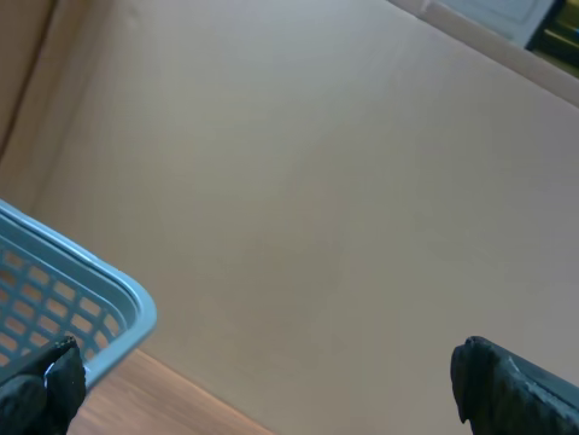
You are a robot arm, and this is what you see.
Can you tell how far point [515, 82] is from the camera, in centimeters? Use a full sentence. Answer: Measured from the camera, point [515, 82] is 62.0 centimeters away.
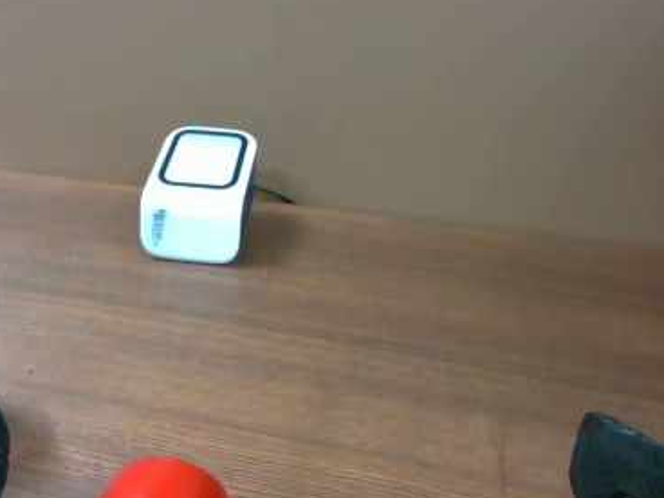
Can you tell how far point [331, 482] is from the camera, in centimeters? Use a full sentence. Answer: Measured from the camera, point [331, 482] is 31.8 centimeters away.
